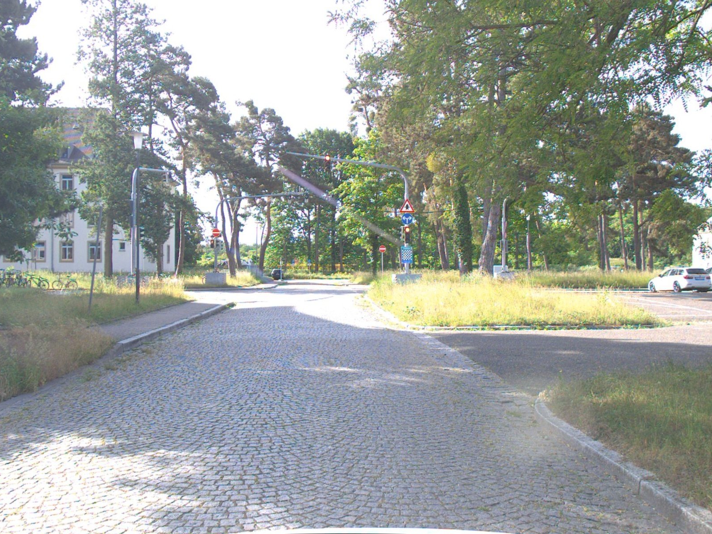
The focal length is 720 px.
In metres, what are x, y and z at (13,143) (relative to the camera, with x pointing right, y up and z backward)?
(-5.70, 1.96, -11.84)

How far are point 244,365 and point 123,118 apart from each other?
46185 millimetres

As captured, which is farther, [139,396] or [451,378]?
[451,378]

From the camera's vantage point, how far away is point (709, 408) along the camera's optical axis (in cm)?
651

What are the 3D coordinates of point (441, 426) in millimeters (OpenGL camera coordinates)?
(840, -1499, -7125)

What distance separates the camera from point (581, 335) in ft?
52.4

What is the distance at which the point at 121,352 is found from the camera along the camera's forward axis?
13.3 m

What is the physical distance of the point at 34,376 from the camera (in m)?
9.49

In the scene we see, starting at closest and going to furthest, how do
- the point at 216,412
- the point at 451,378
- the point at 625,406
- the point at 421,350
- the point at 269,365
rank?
1. the point at 625,406
2. the point at 216,412
3. the point at 451,378
4. the point at 269,365
5. the point at 421,350

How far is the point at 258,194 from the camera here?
57.3m

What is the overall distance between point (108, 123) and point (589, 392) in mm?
47445

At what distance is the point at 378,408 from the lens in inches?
310

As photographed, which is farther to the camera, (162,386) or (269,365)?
(269,365)

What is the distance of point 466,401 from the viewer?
27.9 ft

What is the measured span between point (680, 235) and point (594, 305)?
11568mm

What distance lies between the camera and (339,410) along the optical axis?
7.79m

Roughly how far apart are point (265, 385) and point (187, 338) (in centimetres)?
710

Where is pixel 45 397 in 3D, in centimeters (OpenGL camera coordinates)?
(-399, -160, -915)

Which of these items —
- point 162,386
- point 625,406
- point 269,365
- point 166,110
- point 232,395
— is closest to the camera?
point 625,406

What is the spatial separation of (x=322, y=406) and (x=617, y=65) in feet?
14.3

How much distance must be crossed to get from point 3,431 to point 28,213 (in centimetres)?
518

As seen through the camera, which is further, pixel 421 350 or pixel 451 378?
pixel 421 350

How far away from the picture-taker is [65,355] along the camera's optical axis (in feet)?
37.5
